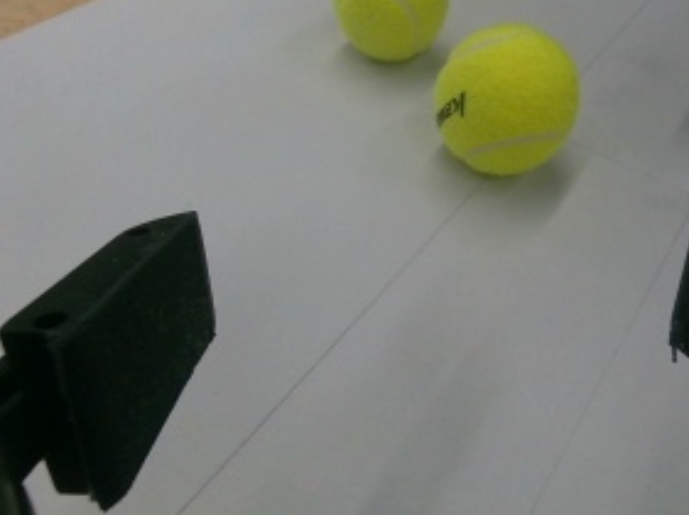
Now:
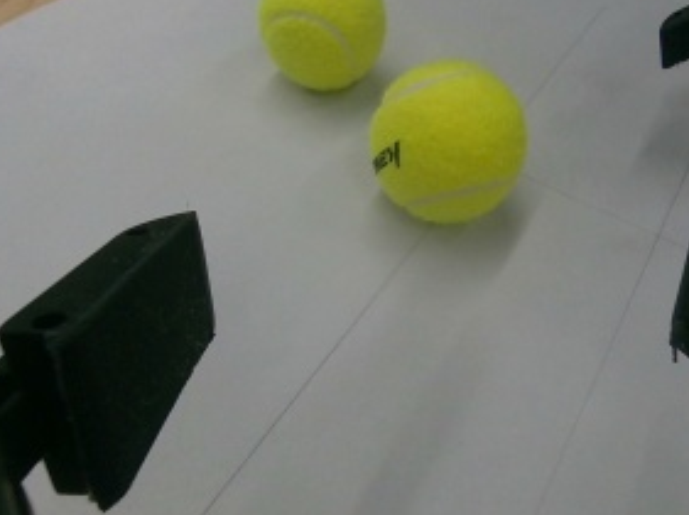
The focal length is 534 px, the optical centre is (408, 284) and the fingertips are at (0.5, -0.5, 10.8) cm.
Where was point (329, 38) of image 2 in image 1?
[399, 8]
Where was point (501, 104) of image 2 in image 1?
[559, 61]
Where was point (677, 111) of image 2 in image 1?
out of view
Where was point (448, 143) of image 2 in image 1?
[510, 93]
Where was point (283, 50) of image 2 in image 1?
[354, 20]
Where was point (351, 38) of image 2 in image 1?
[419, 9]
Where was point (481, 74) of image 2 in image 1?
[542, 36]
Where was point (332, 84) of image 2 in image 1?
[396, 55]
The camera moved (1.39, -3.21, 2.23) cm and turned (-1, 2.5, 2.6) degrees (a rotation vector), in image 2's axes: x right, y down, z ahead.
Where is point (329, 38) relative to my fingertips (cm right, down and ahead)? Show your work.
Same point in image 1: (399, 8)
Lens distortion: small
Corrected for the turn = (399, 8) rotated by (1, -2.5, -2.6) degrees = (363, -3)
Shift in y = -3 - 38 = -41 px
Pixels from centre = -3 - 284 = -287 px
Depth = (focal length * move down - pixels from centre * move ahead) / shift = (534 * (-3.21) - (-287) * 2.23) / (-41) = (-1714.14 - (-640.01)) / (-41) = -1074.13 / (-41) = 26.2 cm
Right of the camera: about -3.9 cm
Down from the camera: about -12.2 cm
From the fingertips = (right, down, depth) - fingertips = (-3.9, -12.2, 26.2) - (0.5, -0.5, 10.8) = (-4.4, -11.7, 15.4) cm
If I closed now, would that point be between the fingertips? no
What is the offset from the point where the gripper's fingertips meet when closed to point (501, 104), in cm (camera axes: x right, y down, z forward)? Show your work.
Same point in image 1: (559, 61)
Lens distortion: small
Corrected for the turn = (559, 61) rotated by (1, -2.5, -2.6) degrees = (525, 46)
Shift in y = 46 - 104 = -58 px
Pixels from centre = 46 - 284 = -238 px
Depth = (focal length * move down - pixels from centre * move ahead) / shift = (534 * (-3.21) - (-238) * 2.23) / (-58) = (-1714.14 - (-530.74)) / (-58) = -1183.4 / (-58) = 20.4 cm
Right of the camera = (x - centre x) * depth / focal length = (501 - 408) * 20.4 / 534 = 3.6 cm
Down from the camera = (y - centre y) * depth / focal length = (104 - 284) * 20.4 / 534 = -6.9 cm
From the fingertips = (right, down, depth) - fingertips = (3.6, -6.9, 20.4) - (0.5, -0.5, 10.8) = (3.1, -6.4, 9.6) cm
If I closed now, would that point be between the fingertips? no
